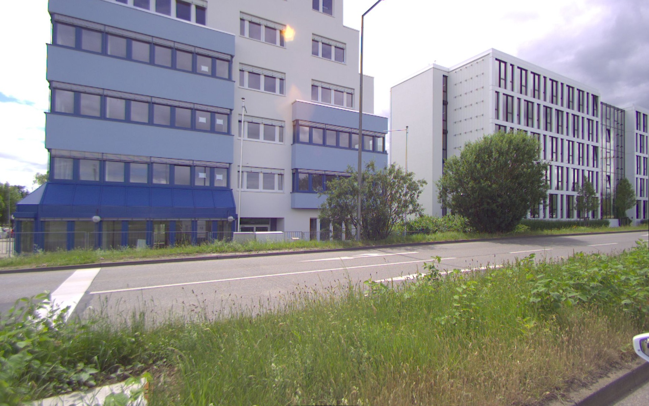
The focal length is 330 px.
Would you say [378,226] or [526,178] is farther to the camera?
[526,178]

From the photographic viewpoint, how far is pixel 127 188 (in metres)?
20.0

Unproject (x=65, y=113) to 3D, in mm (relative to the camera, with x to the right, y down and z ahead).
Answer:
(-14740, -4987, 18743)

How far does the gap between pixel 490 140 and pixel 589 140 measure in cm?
4124

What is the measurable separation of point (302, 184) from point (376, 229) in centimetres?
1633

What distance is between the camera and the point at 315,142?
26490 millimetres

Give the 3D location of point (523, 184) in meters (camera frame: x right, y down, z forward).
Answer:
(11.27, -1.13, 19.06)

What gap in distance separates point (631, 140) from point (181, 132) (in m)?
68.9

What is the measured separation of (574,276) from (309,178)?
75.4 feet

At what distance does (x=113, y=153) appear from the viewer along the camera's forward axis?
65.3 feet

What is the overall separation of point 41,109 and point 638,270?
25.0 meters

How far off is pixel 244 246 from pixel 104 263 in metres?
4.08

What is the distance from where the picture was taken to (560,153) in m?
43.9

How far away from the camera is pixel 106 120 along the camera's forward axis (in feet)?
64.6

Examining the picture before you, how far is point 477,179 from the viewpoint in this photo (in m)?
19.2

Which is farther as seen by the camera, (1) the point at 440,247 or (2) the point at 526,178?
(2) the point at 526,178

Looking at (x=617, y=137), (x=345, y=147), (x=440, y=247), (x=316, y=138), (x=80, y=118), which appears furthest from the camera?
(x=617, y=137)

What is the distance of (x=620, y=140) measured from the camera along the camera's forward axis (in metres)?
55.5

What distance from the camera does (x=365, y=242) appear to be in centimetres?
1370

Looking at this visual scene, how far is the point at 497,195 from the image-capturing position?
1789 centimetres

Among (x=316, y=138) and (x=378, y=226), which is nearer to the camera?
(x=378, y=226)

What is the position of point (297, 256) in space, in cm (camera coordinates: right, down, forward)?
(-91, 152, 1034)

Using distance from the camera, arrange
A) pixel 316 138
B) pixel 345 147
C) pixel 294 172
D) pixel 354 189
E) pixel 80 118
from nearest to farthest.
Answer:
1. pixel 354 189
2. pixel 80 118
3. pixel 294 172
4. pixel 345 147
5. pixel 316 138
